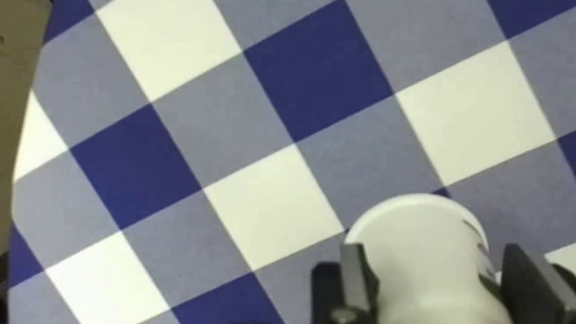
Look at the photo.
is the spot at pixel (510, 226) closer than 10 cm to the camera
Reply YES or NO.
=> NO
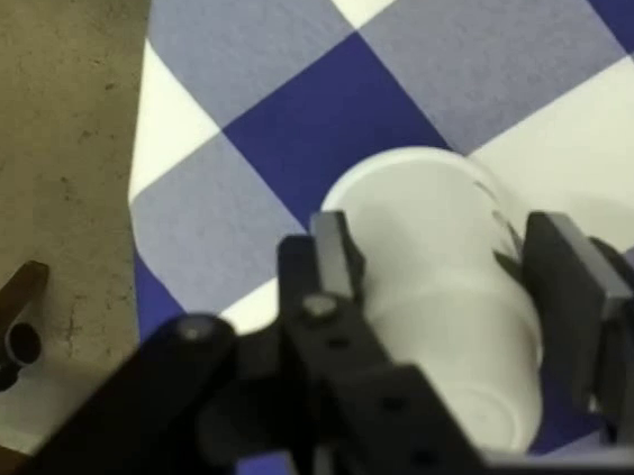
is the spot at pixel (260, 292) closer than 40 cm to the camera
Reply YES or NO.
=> YES
